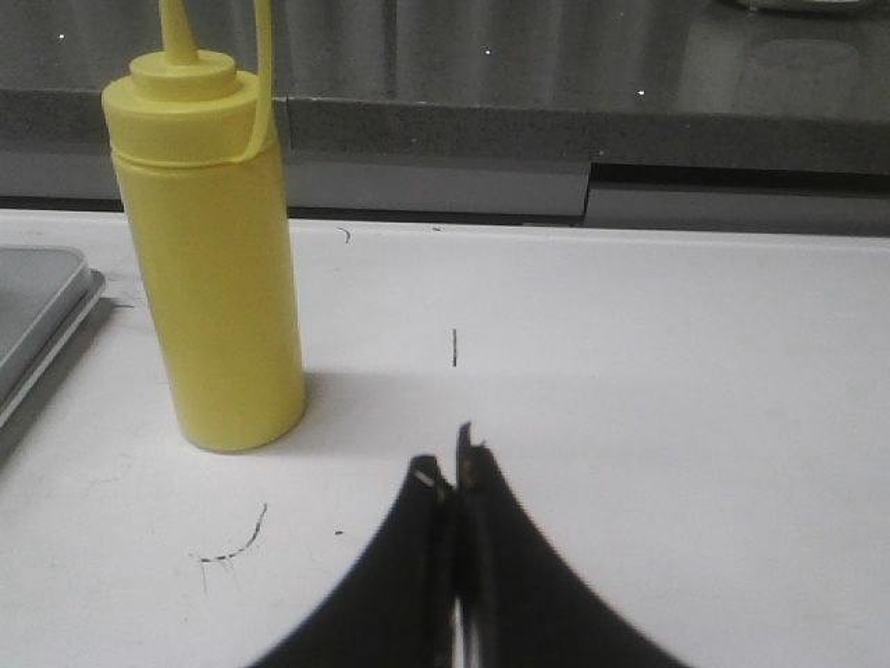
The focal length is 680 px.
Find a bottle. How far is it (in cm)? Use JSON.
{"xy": [196, 153], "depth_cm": 24.8}
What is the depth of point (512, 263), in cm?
49.1
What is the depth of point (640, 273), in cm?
48.3
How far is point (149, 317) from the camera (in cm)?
42.0
